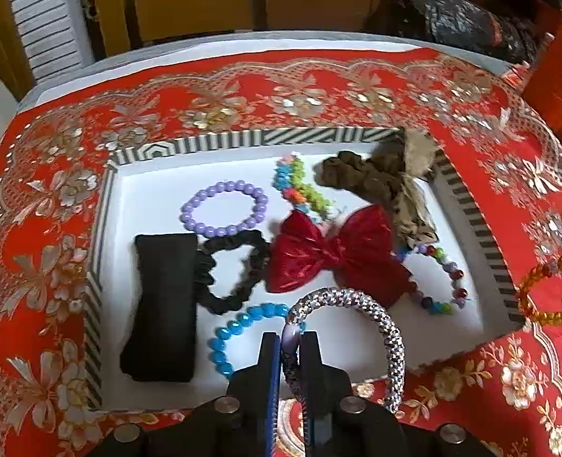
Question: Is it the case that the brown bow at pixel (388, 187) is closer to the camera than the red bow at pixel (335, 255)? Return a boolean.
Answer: false

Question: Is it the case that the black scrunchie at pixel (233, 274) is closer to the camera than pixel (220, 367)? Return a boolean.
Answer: false

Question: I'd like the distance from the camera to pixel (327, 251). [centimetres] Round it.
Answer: approximately 24 cm

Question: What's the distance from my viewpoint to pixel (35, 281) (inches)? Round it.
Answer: approximately 9 in

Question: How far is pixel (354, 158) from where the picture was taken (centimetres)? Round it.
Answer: approximately 30 cm

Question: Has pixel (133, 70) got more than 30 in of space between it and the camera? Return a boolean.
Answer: false

